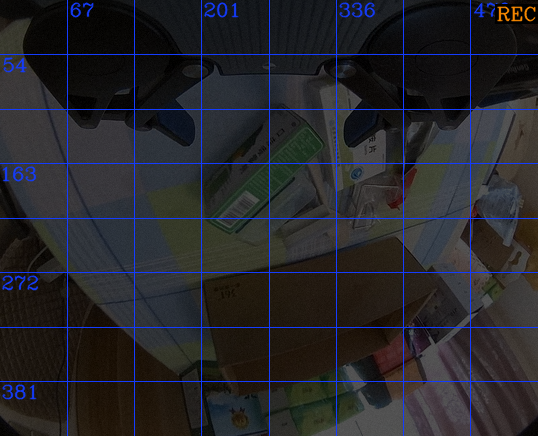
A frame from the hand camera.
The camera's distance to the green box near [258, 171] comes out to 19.3cm.
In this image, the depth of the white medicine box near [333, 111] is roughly 21.2cm.
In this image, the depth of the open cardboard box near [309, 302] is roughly 30.7cm.
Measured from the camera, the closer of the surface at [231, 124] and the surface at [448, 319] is the surface at [231, 124].
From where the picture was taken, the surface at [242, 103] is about 21.1cm away.
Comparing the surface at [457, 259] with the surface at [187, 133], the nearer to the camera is the surface at [187, 133].
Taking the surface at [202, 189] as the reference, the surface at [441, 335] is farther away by 23.2cm.
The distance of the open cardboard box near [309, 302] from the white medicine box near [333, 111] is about 23.2cm.
